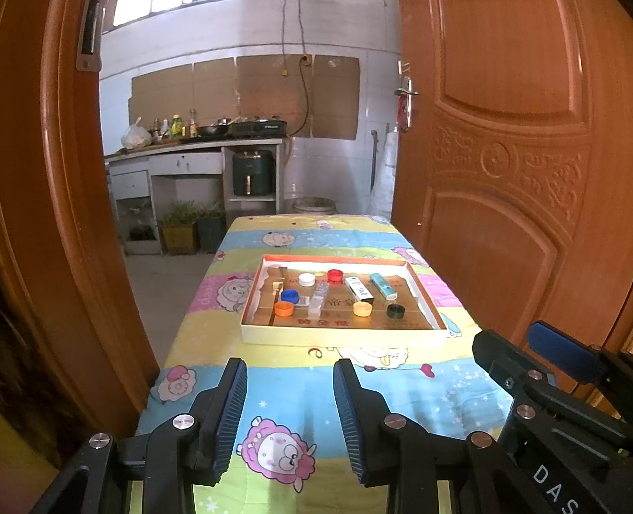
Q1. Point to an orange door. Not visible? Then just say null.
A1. (508,180)

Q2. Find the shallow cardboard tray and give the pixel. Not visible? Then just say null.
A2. (344,338)

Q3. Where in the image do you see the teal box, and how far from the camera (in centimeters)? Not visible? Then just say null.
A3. (382,285), 53.3 centimeters

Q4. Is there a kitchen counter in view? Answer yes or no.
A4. yes

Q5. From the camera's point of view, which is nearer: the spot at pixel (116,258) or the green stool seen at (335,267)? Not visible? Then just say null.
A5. null

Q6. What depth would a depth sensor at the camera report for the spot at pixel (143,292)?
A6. about 144.1 centimeters

